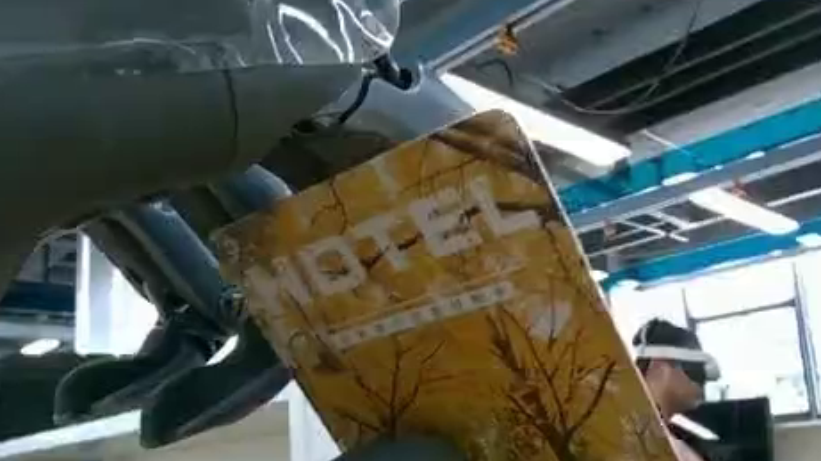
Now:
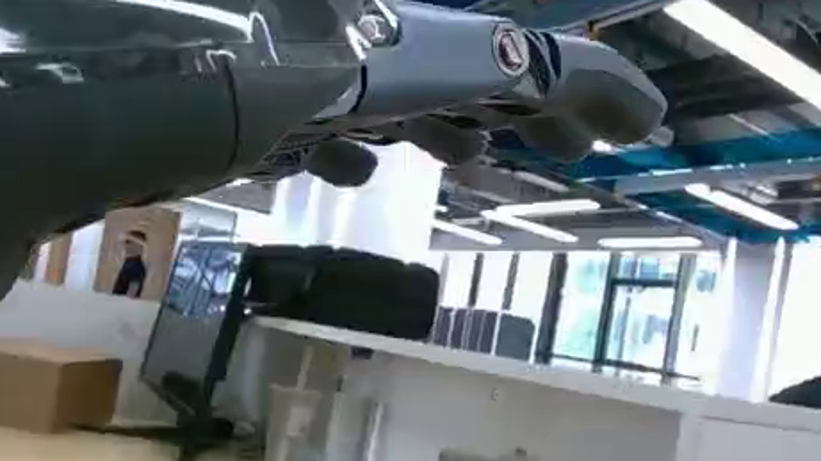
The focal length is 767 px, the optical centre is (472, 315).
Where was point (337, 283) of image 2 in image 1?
[29, 393]
